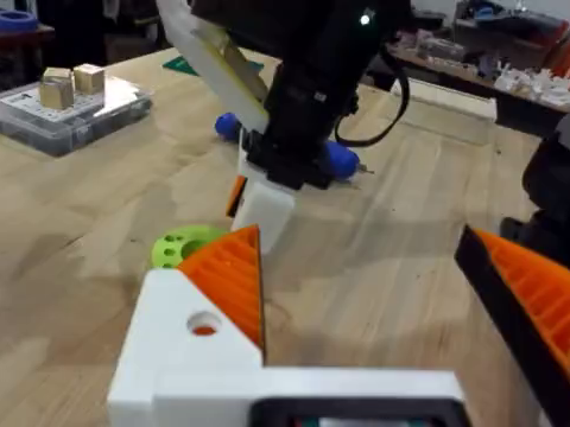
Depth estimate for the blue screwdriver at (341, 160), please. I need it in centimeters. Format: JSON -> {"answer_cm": 57.5}
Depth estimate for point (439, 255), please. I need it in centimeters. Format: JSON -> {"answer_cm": 49.1}
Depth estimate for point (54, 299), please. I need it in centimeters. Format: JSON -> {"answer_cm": 33.8}
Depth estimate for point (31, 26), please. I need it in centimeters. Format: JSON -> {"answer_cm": 141.5}
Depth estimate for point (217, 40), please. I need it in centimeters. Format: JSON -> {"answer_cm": 28.2}
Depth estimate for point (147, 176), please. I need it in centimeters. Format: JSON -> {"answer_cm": 51.0}
